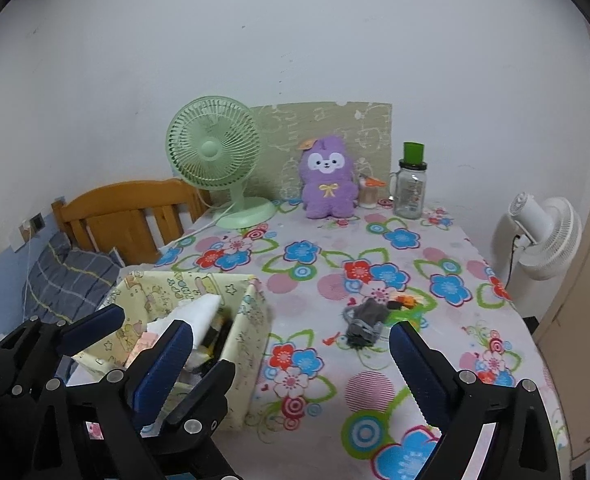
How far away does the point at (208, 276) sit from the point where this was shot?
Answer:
28.5cm.
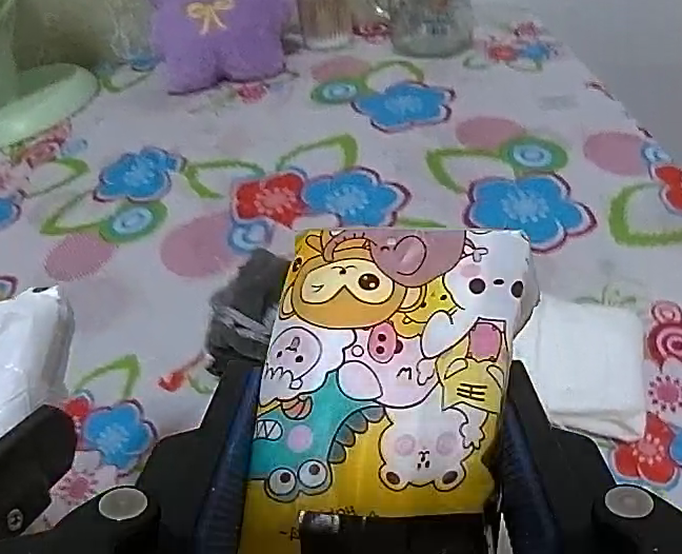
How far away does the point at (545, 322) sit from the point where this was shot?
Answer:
27.5cm.
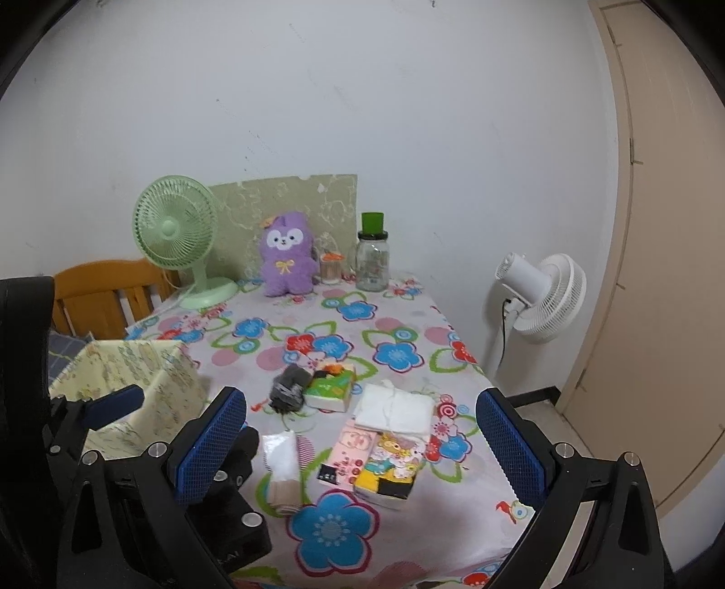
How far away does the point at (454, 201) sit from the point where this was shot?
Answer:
72.7cm.
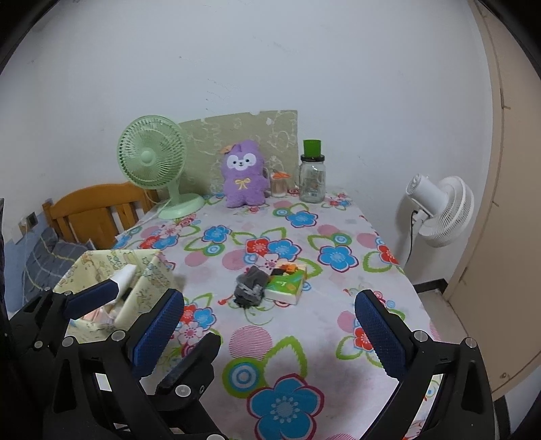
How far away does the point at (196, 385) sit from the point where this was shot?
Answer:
7.5cm.
